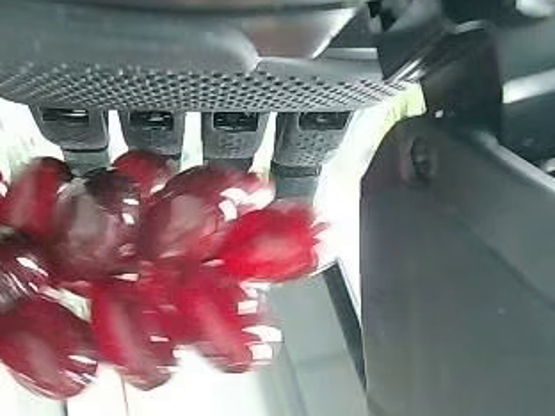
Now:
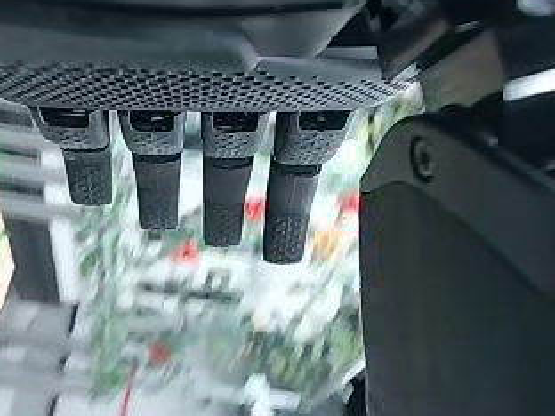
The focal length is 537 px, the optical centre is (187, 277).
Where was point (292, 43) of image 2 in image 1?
on the gripper
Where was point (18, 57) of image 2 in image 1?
on the gripper
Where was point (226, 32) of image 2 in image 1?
on the gripper
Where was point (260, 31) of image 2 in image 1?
on the gripper
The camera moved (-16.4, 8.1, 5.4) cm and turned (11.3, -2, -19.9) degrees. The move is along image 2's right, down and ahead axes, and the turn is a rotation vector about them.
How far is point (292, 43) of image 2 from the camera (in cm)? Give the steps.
Match in image 1: it moves with the camera, so can't triangulate
Estimated depth ≈ 6.5 cm
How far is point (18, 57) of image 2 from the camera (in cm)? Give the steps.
Match in image 1: it moves with the camera, so can't triangulate
Estimated depth ≈ 6.9 cm
